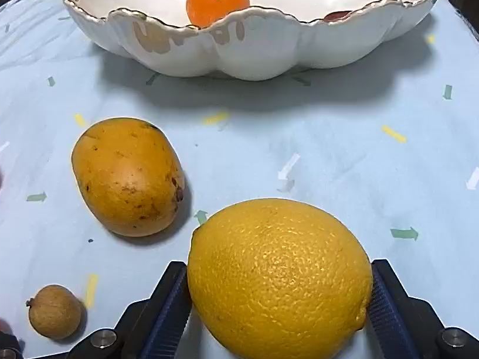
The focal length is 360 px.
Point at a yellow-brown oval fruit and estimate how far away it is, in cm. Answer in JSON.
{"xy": [127, 171], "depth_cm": 13.8}
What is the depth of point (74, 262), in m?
0.145
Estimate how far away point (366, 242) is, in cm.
14.8
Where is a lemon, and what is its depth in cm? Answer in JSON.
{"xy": [280, 280], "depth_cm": 9.1}
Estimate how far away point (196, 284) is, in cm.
10.3
